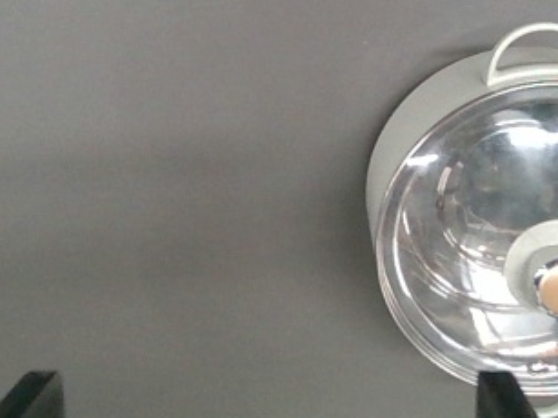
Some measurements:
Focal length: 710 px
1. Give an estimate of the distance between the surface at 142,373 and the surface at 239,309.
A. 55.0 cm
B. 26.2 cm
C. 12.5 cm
C. 12.5 cm
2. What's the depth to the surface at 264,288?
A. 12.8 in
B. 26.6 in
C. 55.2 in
B. 26.6 in
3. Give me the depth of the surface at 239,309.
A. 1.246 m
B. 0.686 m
B. 0.686 m
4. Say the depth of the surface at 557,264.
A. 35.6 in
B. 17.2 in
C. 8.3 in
B. 17.2 in
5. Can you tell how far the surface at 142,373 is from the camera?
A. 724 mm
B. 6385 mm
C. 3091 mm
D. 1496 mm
A. 724 mm
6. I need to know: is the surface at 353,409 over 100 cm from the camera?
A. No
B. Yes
A. No
